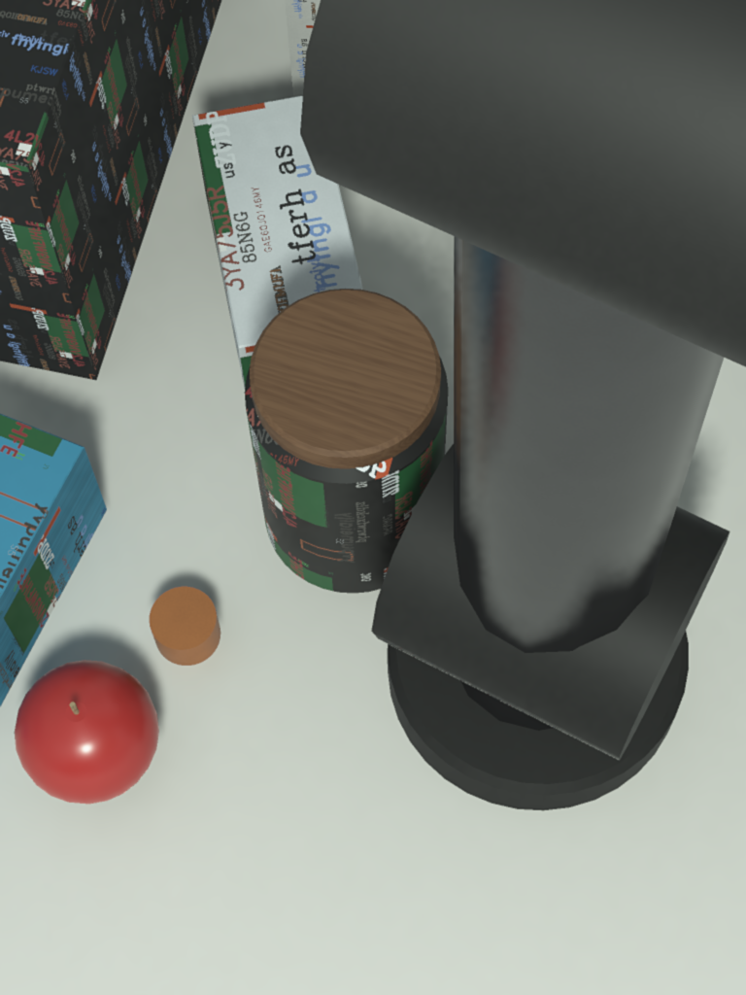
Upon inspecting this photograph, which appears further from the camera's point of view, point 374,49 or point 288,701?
point 288,701

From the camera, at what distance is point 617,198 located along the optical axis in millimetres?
375

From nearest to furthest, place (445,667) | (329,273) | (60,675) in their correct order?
(445,667) < (60,675) < (329,273)

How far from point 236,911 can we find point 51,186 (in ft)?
1.098

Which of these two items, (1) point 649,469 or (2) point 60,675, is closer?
(1) point 649,469

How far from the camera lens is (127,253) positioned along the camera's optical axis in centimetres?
94.1

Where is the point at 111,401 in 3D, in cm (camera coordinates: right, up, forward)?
(-13.4, 4.9, 92.7)

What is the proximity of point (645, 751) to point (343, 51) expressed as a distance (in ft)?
1.622

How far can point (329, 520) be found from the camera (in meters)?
0.797

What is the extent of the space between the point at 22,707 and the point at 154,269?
265 millimetres

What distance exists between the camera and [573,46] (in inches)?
14.37

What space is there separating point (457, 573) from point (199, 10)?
41.7 centimetres

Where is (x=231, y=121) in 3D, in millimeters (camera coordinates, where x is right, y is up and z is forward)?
(-71, 189, 911)

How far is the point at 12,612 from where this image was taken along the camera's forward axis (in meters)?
0.827

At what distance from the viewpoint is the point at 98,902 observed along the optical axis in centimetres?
82.1

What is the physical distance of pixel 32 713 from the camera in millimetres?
802

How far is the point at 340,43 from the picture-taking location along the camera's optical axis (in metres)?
0.384

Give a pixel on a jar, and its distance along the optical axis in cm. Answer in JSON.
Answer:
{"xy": [344, 431], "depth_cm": 74.7}
